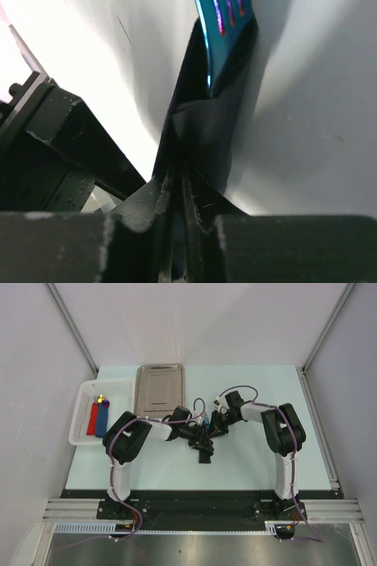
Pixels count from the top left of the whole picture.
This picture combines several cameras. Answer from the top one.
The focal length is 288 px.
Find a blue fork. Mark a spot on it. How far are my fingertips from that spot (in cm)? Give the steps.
Where the fingertips would meet: pixel (178, 162), depth ≈ 14.9 cm
Blue fork: pixel (220, 3), depth ≈ 7.7 cm
Forward = object depth − fingertip depth = 7.7 − 14.9 = -7.2 cm
Right of the fingertips ≈ 1.2 cm
Down from the fingertips ≈ -5.1 cm
Straight-line distance = √(forward² + right² + down²) = √((-7.2)² + 1.2² + (-5.1)²) = 8.9 cm
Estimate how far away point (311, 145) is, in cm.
8.9
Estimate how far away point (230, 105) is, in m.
0.106
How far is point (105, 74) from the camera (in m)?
0.232
